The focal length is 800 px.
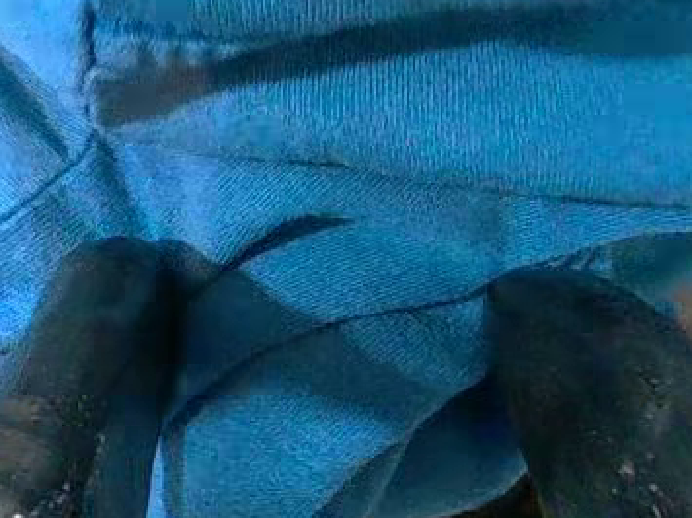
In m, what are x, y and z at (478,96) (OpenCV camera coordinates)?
(0.014, -0.017, 0.084)

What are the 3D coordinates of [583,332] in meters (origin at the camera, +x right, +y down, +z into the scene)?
(0.024, 0.007, 0.081)

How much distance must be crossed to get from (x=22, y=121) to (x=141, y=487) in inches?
1.83

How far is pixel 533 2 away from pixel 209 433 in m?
0.063

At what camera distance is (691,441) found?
0.214 ft

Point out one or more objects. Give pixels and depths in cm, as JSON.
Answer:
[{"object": "blue garment", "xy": [299, 24], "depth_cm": 7.3}]

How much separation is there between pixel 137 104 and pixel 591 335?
0.172ft

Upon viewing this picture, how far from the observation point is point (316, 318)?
9.6 cm

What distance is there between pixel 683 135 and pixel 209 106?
0.168 ft

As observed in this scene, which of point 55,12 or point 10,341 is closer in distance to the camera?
point 55,12

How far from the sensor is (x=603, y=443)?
7.2cm

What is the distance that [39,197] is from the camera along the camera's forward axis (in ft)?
0.313

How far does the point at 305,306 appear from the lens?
0.315ft

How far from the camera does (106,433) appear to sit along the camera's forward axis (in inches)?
2.57

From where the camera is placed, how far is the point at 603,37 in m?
0.084

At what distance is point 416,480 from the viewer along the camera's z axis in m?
0.113

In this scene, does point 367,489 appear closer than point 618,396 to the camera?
No
